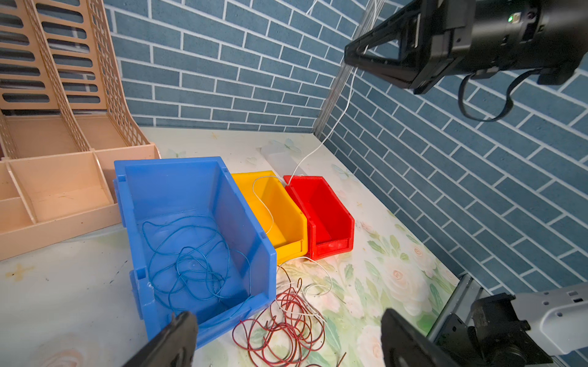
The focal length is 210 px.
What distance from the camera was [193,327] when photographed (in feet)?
0.23

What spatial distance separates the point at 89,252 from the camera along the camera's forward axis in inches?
11.67

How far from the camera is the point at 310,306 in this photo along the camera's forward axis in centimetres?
35.8

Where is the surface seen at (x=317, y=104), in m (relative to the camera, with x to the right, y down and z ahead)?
(0.123, -0.352, 0.846)

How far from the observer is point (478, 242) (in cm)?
57.3

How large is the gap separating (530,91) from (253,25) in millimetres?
661

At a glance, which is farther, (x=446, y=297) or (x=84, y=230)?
(x=446, y=297)

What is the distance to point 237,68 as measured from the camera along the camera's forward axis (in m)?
0.58

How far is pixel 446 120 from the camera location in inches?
22.86

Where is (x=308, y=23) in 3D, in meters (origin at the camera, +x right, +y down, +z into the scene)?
(0.061, -0.474, 0.601)

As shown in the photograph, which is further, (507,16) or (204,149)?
(204,149)

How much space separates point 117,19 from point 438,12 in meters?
0.54

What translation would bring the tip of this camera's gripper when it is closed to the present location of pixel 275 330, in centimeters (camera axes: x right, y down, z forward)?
(-1.8, 13.8, 21.5)

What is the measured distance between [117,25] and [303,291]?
23.55 inches

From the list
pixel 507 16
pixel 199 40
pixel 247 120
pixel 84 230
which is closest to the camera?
pixel 507 16

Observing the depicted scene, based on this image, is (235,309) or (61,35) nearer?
(235,309)

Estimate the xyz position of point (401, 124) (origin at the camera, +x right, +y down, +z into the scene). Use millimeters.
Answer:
(371, -219, 671)

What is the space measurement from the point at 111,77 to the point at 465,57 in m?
0.55

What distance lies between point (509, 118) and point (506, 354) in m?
0.48

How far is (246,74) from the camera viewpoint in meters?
0.61

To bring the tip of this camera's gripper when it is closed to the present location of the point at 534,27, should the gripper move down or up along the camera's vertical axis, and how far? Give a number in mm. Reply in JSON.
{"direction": "up", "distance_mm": 174}

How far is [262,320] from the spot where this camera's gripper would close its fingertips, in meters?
0.26

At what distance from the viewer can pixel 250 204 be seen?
0.47m

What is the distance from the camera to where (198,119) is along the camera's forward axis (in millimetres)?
625

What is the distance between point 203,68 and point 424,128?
0.65 m

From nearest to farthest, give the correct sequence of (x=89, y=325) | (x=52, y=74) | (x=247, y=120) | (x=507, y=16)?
(x=507, y=16), (x=89, y=325), (x=52, y=74), (x=247, y=120)

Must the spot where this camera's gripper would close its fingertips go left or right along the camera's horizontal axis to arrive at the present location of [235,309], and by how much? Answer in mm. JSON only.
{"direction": "left", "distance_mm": 65}
